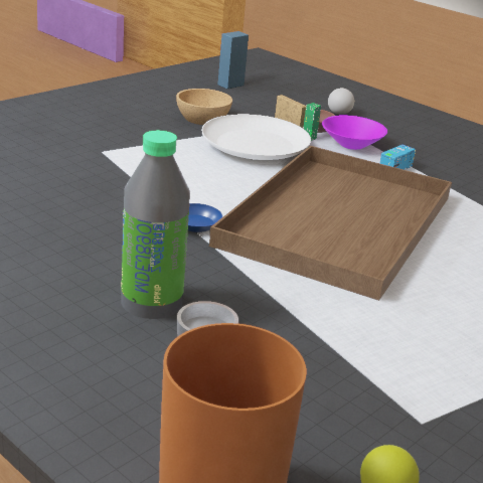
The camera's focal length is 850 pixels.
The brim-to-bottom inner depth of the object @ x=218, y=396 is 11.5 centimeters.
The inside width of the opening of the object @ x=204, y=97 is 7.9 centimeters.
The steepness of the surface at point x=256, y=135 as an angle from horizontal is 0°.
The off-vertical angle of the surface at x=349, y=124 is 46°.
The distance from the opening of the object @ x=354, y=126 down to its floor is 2.7 centimeters.
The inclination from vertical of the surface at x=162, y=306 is 1°.
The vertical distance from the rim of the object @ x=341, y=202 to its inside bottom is 2.2 centimeters.
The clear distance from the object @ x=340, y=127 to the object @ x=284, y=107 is 3.0 centimeters.
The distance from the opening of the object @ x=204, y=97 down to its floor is 2.6 centimeters.
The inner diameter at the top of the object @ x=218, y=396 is 9.3 centimeters.
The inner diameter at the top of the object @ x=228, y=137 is 15.5 centimeters.
